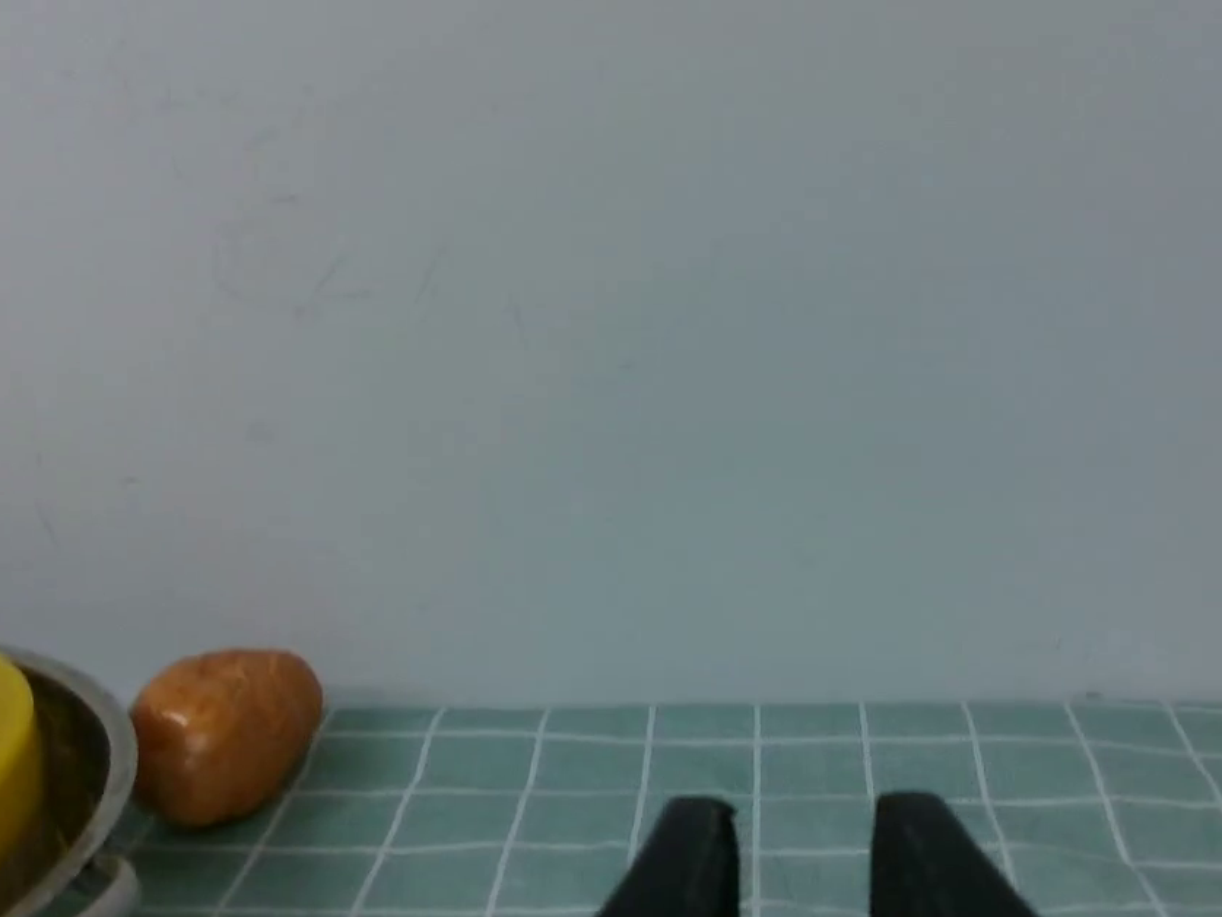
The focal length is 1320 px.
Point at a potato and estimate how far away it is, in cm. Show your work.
Pixel: (225, 713)
Opposite edges: (223, 650), (233, 819)
Apparent size = √((233 − 223)² + (819 − 650)²) = 169 px
Actual size ≈ 6.6 cm
Depth = focal length × actual size ÷ apparent size = 1320 × 6.6 ÷ 169 = 51.6 cm
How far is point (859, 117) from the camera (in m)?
0.497
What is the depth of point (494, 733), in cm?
58.2
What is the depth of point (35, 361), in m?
0.538
